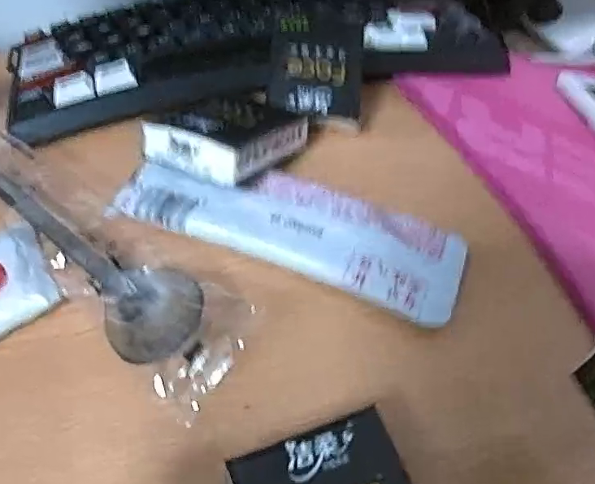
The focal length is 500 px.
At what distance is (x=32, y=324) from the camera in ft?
0.570

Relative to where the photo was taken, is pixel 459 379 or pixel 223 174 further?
pixel 223 174

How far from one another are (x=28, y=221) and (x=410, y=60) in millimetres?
235

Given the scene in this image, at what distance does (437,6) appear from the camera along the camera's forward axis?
32.7 cm

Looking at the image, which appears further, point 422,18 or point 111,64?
point 422,18

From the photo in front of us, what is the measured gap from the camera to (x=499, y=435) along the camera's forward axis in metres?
0.155

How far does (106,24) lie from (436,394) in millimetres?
288

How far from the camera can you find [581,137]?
28.7 centimetres

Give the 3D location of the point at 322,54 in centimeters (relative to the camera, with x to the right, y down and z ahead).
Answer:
(1.5, -9.9, 24.9)

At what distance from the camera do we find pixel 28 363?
16.2 cm

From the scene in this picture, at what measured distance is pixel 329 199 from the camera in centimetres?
21.2

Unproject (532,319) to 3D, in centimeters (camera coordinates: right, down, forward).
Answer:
(9.8, 2.6, 19.1)

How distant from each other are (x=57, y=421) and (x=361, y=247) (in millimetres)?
128

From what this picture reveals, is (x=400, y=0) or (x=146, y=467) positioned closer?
(x=146, y=467)

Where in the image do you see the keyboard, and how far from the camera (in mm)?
(210, 35), 280 mm

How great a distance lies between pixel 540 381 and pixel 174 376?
137 millimetres

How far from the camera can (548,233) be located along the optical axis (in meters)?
0.221

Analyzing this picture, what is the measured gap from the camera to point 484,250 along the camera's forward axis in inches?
8.41
